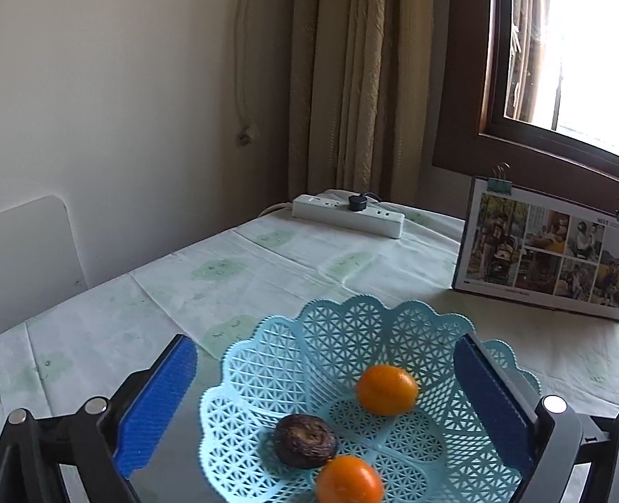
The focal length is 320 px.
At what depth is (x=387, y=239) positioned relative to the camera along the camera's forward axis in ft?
1.63

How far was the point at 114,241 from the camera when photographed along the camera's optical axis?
0.60 meters

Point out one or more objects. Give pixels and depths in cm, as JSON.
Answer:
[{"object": "dark wrinkled round fruit", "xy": [305, 440], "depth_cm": 17.3}]

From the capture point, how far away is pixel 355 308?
0.26m

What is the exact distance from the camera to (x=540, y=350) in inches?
10.71

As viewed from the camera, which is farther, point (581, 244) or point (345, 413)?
point (581, 244)

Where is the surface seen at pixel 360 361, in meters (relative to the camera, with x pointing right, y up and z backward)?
(0.041, -0.089, -0.249)

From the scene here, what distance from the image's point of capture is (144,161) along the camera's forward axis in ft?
1.98

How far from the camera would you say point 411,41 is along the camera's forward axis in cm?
61.9

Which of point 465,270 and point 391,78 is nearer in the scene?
point 465,270

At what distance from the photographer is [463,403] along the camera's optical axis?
0.675 feet

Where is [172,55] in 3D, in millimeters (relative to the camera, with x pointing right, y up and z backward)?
(-297, 417, -553)

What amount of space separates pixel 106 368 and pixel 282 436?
171mm

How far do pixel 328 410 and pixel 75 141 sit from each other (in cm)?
61.4

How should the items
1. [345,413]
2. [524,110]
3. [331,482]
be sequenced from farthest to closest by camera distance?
[524,110] > [345,413] > [331,482]

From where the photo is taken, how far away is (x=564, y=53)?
60.9 centimetres

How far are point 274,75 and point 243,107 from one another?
0.13 meters

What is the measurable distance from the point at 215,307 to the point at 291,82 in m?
0.67
